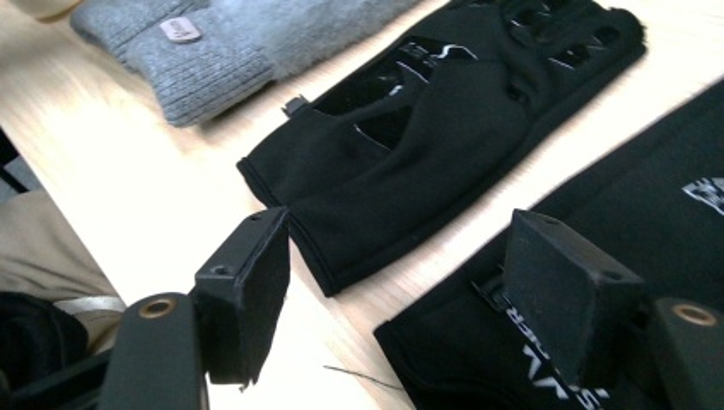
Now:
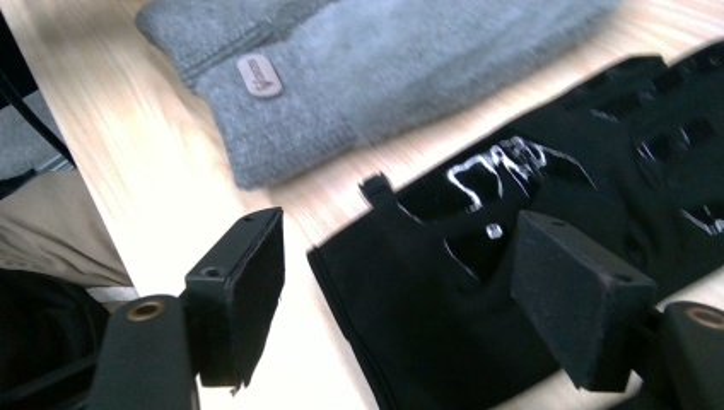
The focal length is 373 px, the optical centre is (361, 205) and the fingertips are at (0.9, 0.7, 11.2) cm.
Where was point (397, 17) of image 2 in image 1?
out of view
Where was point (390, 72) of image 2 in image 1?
[292, 3]
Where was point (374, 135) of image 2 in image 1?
[288, 62]
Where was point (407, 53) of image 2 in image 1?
out of view
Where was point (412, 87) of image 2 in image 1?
[313, 12]
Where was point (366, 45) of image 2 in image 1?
out of view
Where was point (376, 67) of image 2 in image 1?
[280, 3]
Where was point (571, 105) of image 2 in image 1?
[453, 7]
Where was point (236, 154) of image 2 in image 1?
[161, 87]
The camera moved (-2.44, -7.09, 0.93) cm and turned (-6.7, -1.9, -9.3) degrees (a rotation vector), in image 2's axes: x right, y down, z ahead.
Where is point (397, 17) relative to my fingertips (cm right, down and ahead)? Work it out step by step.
Match in image 1: out of view, so can't triangulate
Depth ≈ 19.0 cm
Right of the camera = (x − centre x) × depth / focal length = (397 − 361) × 19.0 / 373 = 1.8 cm
Down from the camera = (y − centre y) × depth / focal length = (17 − 205) × 19.0 / 373 = -9.6 cm
From the fingertips = (right, down, depth) − fingertips = (1.8, -9.6, 19.0) − (0.9, 0.7, 11.2) = (0.9, -10.3, 7.8) cm
Between the fingers? no
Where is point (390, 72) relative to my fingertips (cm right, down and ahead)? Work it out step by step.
Match in image 1: (292, 3)
Lens distortion: small
Without the rotation = (292, 3) rotated by (6.7, 1.9, 9.3) degrees = (339, -65)
Shift in y = -65 − 72 = -137 px
Pixels from centre = -65 − 205 = -270 px
Depth = (focal length × move down − pixels from centre × move ahead) / shift = (373 × (-7.09) − (-270) × 0.93) / (-137) = (-2644.57 − (-251.1)) / (-137) = -2393.47 / (-137) = 17.5 cm
Right of the camera = (x − centre x) × depth / focal length = (390 − 361) × 17.5 / 373 = 1.4 cm
Down from the camera = (y − centre y) × depth / focal length = (72 − 205) × 17.5 / 373 = -6.2 cm
From the fingertips = (right, down, depth) − fingertips = (1.4, -6.2, 17.5) − (0.9, 0.7, 11.2) = (0.5, -6.9, 6.3) cm
Between the fingers? no
